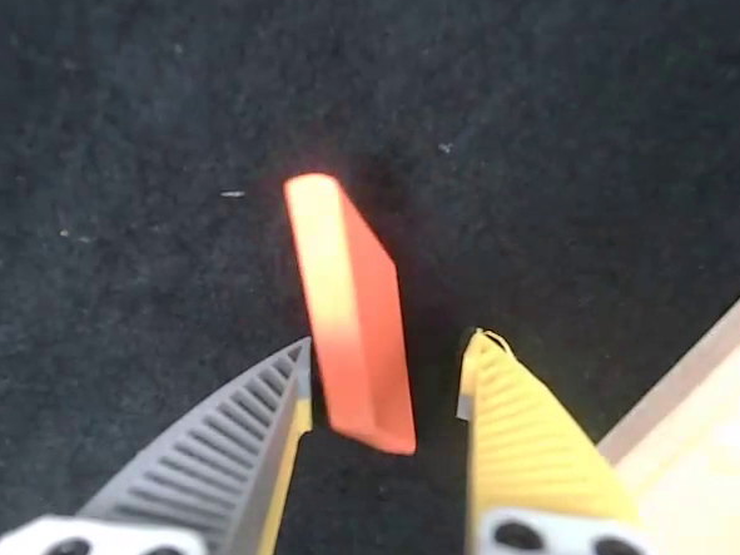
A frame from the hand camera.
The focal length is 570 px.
Query: What distance separates point 531,139 from the camera? No need to be exact.
Result: 11 cm.
Query: From the square wooden tray at 696,414, how far is point 418,182? No need to be exact.
Result: 9 cm.
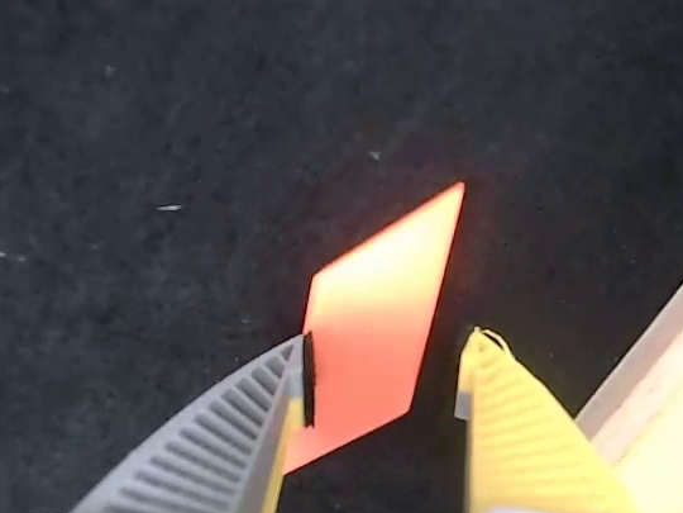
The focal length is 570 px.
Query: What distance separates the orange parallelogram at 378,318 from the camera? No need to be exact.
Result: 12 cm.
Query: From the orange parallelogram at 378,318, how far is point 554,417? No need to be exact.
Result: 4 cm.
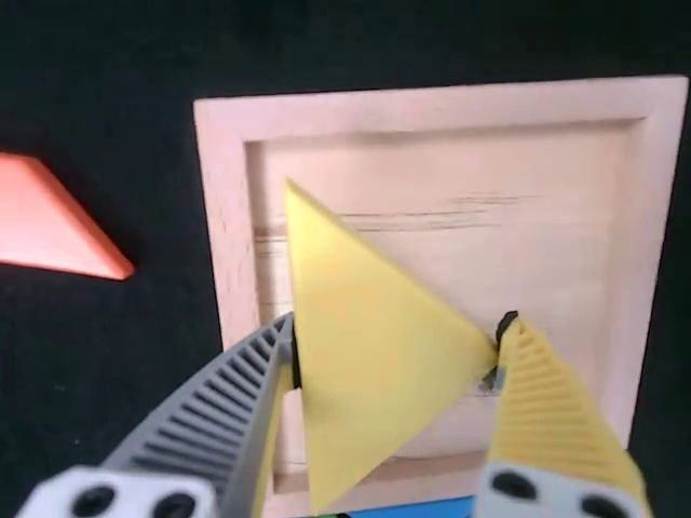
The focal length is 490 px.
Query: What distance separates the tray at 433,100 from the camera? No need to be exact.
Result: 12 cm.
Query: From point 68,372, how far is point 530,58? No need to be exact.
Result: 15 cm.
